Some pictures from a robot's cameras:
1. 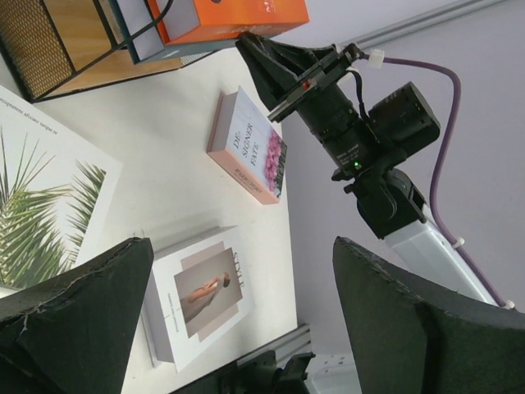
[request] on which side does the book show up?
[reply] left
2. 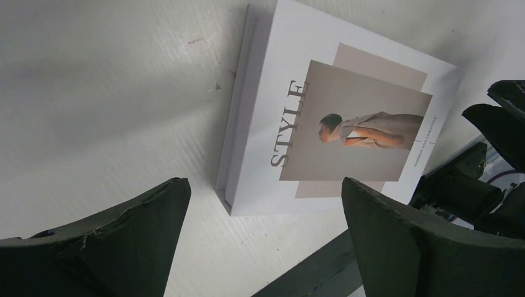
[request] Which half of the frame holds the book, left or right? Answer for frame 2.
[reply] right
